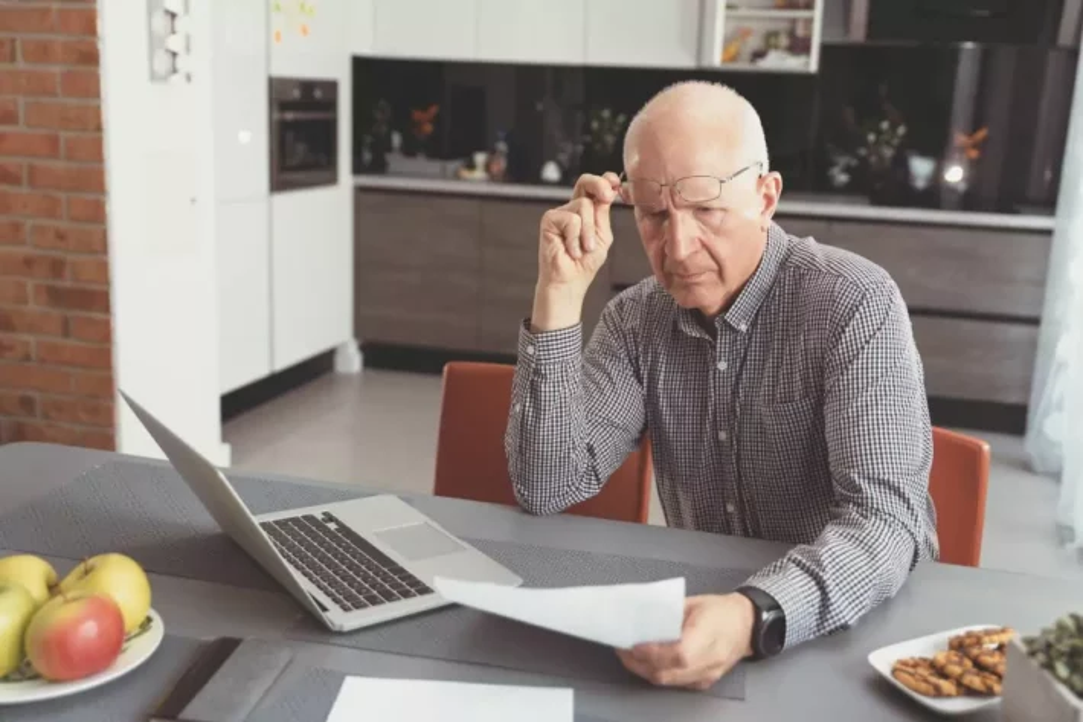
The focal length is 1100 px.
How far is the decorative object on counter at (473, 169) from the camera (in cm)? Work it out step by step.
Edge pixels: (457, 173), (487, 173)
Real size ≈ 14.3 cm
Size in pixels = 487 − 457 = 30 px
Distance = focal length × real size / size in pixels = 1100 × 14.3 / 30 = 524.3 cm
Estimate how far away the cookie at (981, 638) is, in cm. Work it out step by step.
Edge pixels: (948, 641), (1013, 636)
Real size ≈ 6.4 cm
Size in pixels = √((1013 − 948)² + (641 − 636)²) = 65 px
Distance = focal length × real size / size in pixels = 1100 × 6.4 / 65 = 108.3 cm
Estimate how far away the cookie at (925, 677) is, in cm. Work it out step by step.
Edge pixels: (892, 666), (960, 695)
Real size ≈ 6.9 cm
Size in pixels = √((960 − 892)² + (695 − 666)²) = 74 px
Distance = focal length × real size / size in pixels = 1100 × 6.9 / 74 = 102.6 cm
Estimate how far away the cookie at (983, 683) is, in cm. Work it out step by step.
Edge pixels: (959, 681), (1001, 688)
Real size ≈ 3.9 cm
Size in pixels = √((1001 − 959)² + (688 − 681)²) = 43 px
Distance = focal length × real size / size in pixels = 1100 × 3.9 / 43 = 99.8 cm
